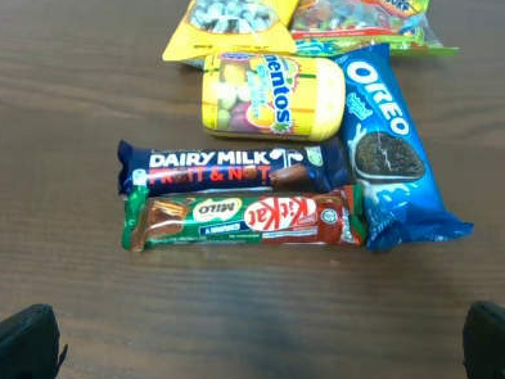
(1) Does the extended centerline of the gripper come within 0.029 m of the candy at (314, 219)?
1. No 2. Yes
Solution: 1. No
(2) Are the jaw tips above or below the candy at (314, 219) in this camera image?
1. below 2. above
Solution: 1. below
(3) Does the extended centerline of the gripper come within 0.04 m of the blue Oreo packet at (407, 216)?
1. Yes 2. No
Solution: 2. No
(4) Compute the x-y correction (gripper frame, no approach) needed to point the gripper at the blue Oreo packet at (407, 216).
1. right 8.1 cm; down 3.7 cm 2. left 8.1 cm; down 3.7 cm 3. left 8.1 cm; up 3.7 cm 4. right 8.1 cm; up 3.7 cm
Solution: 1. right 8.1 cm; down 3.7 cm
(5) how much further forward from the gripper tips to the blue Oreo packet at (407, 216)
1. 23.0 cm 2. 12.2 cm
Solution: 2. 12.2 cm
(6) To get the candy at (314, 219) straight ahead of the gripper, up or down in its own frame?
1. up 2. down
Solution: 2. down
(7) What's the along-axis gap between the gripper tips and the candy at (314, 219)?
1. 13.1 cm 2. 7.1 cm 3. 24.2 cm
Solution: 1. 13.1 cm
